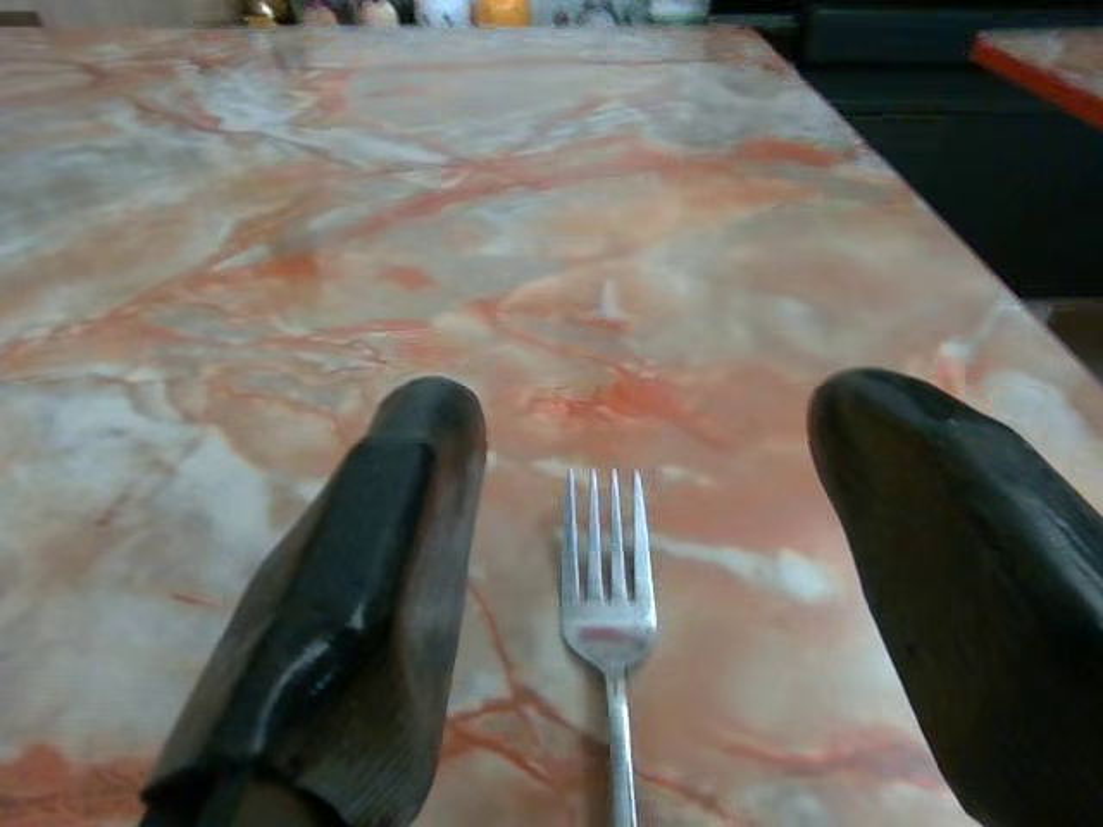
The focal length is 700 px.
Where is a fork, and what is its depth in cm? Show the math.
Location: (607, 603)
Opposite edges: (573, 648), (648, 648)
Apparent size = 648 - 573 = 75 px
Physical size ≈ 1.7 cm
Distance from the camera = focal length * physical size / apparent size = 700 * 1.7 / 75 = 15.9 cm
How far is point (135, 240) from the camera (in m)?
0.323
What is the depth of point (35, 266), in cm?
30.3
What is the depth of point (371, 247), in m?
0.313
